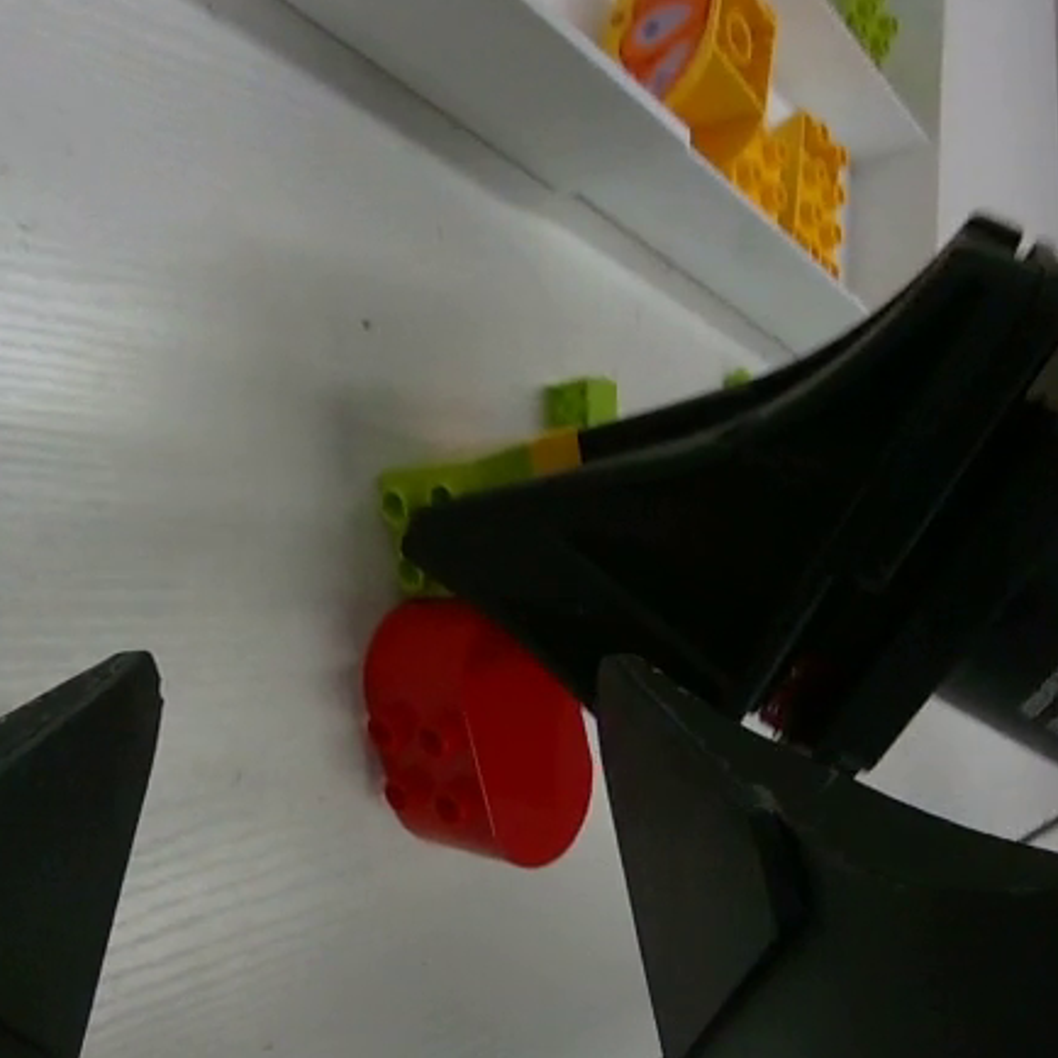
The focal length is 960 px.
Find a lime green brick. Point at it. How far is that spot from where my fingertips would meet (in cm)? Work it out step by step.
Where the fingertips would meet: at (389, 673), depth ≈ 14.9 cm
Lime green brick: at (581, 403), depth ≈ 26.3 cm
Forward = object depth − fingertip depth = 26.3 − 14.9 = 11.4 cm
Right of the fingertips ≈ 4.8 cm
Down from the fingertips ≈ -6.2 cm
Distance = √(forward² + right² + down²) = √(11.4² + 4.8² + (-6.2)²) = 13.8 cm
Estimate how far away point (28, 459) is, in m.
0.173
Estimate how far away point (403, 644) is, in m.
0.216
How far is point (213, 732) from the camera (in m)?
0.197
